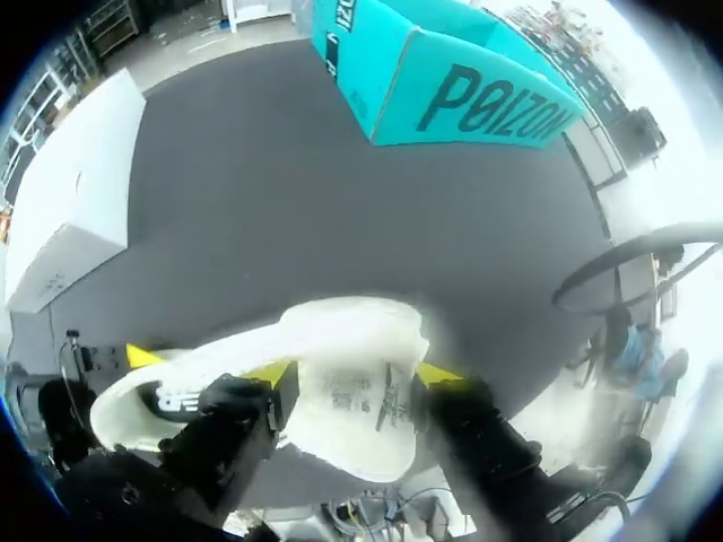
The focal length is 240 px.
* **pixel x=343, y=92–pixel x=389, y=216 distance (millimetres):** 183
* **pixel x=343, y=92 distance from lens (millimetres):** 245
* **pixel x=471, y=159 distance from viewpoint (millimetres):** 276
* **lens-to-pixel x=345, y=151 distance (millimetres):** 243
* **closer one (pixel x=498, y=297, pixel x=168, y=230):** pixel x=168, y=230
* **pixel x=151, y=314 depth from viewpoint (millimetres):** 183
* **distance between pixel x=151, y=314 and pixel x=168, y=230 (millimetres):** 92
